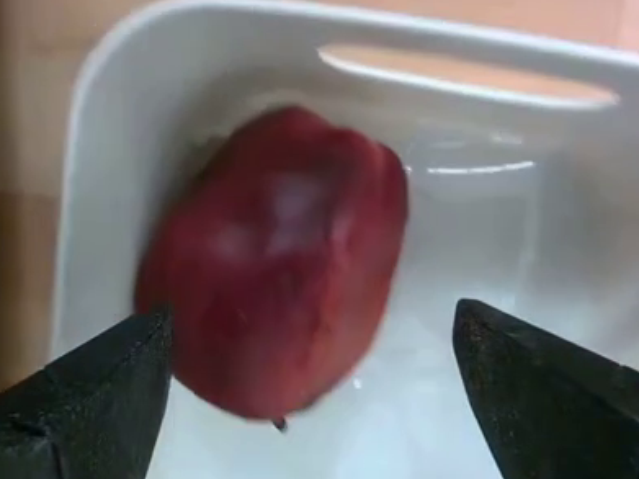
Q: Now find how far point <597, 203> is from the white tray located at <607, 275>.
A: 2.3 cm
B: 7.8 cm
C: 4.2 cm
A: A
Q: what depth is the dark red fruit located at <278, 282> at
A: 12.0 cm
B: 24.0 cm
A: A
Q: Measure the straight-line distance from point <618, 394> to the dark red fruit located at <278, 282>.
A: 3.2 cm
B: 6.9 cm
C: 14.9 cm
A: B
